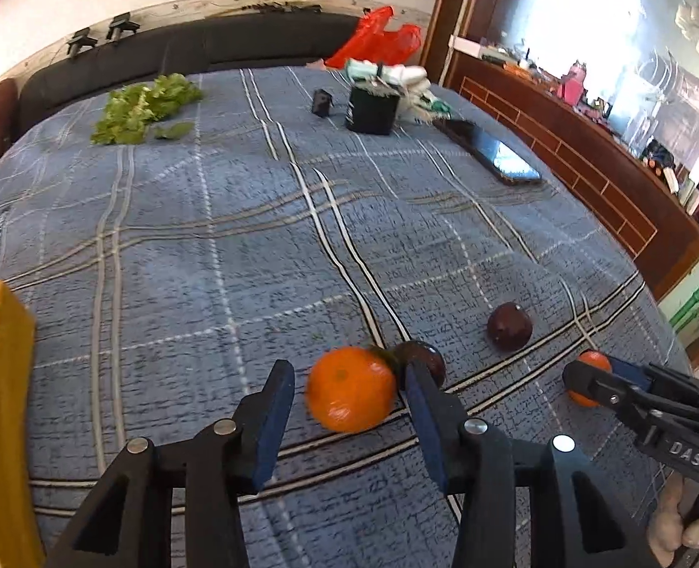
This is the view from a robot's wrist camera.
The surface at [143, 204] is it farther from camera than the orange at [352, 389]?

Yes.

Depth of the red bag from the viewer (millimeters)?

About 795 mm.

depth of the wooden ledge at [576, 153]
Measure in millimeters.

About 658 mm.

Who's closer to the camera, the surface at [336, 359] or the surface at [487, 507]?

The surface at [487, 507].

